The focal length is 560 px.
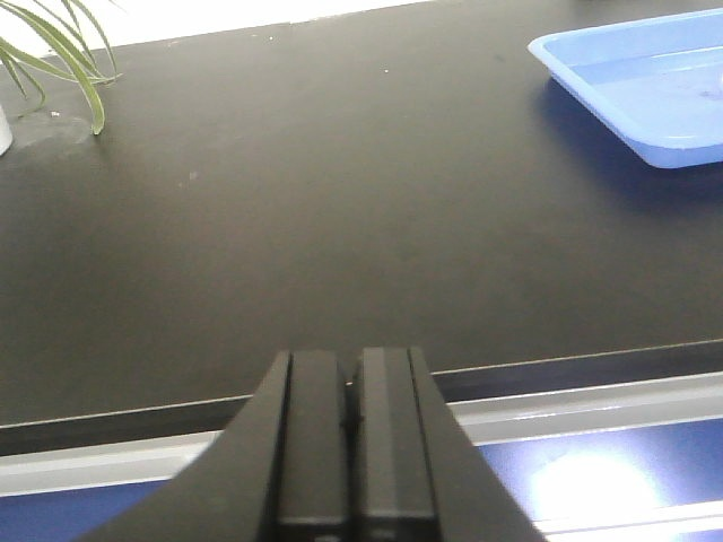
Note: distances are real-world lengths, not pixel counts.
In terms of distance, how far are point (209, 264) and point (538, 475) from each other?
238mm

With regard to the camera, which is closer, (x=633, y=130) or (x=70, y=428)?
(x=70, y=428)

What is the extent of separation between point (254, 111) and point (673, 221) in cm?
40.1

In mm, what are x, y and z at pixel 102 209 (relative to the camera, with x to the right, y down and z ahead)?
(-205, -32, 455)

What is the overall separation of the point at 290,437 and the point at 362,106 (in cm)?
48.7

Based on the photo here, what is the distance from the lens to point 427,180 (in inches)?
16.35

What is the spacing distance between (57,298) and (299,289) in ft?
0.54

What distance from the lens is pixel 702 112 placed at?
1.436 ft

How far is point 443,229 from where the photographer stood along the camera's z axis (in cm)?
36.3

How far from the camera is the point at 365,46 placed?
27.41 inches

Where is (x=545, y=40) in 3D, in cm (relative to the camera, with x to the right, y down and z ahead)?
(18.5, -19.9, 53.1)

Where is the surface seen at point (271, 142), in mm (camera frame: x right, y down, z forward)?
(-74, -97, 509)

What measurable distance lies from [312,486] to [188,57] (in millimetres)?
777

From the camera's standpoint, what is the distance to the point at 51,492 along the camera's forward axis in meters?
0.33

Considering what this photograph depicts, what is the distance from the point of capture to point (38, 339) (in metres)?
0.34

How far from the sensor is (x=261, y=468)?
0.08 metres

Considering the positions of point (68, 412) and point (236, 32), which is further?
point (236, 32)

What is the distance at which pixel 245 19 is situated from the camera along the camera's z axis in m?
0.84

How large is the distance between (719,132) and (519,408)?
0.22m

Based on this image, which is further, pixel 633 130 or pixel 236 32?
pixel 236 32

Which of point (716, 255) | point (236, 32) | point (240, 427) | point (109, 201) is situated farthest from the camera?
point (236, 32)

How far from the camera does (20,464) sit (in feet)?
1.01

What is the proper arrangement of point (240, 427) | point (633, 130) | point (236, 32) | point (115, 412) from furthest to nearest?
point (236, 32) > point (633, 130) > point (115, 412) > point (240, 427)
